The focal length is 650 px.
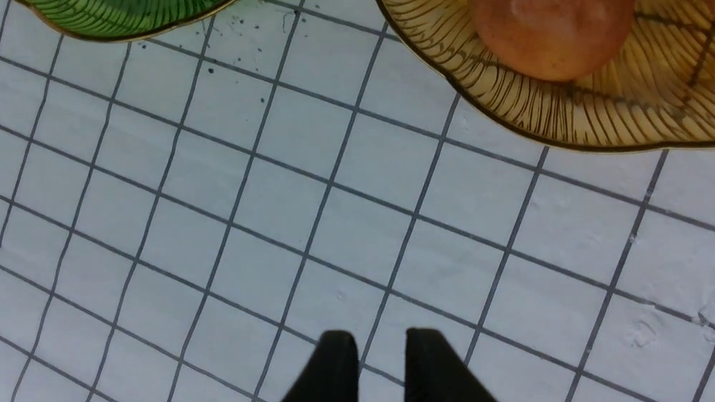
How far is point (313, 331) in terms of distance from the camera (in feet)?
1.11

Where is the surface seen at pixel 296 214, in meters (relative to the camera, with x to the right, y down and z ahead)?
(-0.032, 0.007, 0.345)

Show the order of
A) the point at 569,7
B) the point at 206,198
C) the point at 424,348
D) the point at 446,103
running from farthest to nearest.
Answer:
the point at 206,198 → the point at 446,103 → the point at 569,7 → the point at 424,348

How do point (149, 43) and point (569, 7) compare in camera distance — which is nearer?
point (569, 7)

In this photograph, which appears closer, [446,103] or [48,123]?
[446,103]

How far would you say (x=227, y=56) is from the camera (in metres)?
0.36

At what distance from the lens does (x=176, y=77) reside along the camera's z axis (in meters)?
0.37

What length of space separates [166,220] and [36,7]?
136 mm

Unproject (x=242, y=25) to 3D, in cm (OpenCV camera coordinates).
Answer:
(-6.3, -9.7, 35.9)

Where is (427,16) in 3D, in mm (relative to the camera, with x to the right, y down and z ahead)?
(33, -88, 311)

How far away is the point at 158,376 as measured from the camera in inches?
14.45

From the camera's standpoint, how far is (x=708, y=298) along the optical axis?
11.20 inches

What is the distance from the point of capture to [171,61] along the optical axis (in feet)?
1.22

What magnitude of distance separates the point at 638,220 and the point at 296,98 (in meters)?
0.18

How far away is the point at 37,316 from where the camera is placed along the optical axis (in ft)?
1.29

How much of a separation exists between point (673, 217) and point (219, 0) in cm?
23.8

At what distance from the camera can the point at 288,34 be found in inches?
13.80

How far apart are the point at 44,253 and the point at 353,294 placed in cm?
19.8

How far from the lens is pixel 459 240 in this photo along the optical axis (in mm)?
319

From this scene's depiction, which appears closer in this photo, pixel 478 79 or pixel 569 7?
pixel 569 7

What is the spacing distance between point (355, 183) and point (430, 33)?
0.274 feet

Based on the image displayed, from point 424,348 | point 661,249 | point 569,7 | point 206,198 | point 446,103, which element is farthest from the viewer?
point 206,198

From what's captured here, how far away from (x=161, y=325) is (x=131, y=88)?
0.14 meters
